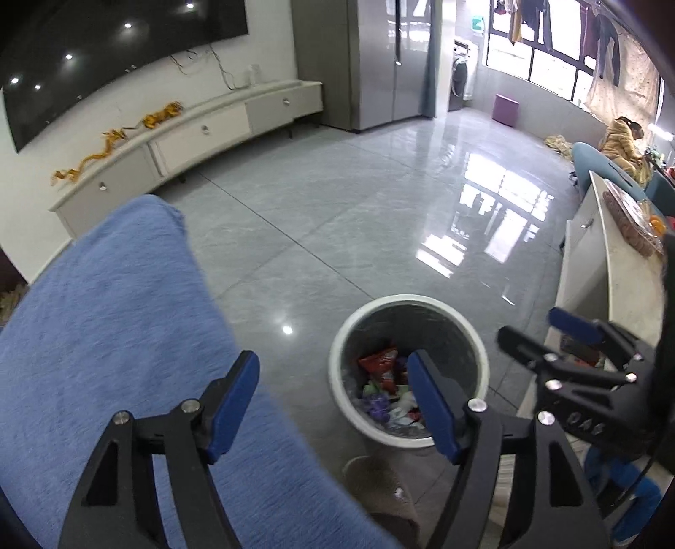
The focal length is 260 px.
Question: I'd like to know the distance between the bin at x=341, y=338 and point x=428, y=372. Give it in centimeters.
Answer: 29.3 centimeters

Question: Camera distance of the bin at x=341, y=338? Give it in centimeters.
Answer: It's about 38.0 centimeters away.

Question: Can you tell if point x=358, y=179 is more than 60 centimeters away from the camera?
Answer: Yes

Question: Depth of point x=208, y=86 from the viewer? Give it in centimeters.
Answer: Approximately 111.9 centimeters.

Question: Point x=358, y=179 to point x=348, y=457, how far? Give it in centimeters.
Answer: I get 111.6 centimeters.

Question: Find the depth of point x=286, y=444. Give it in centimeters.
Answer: That's 12.7 centimeters.

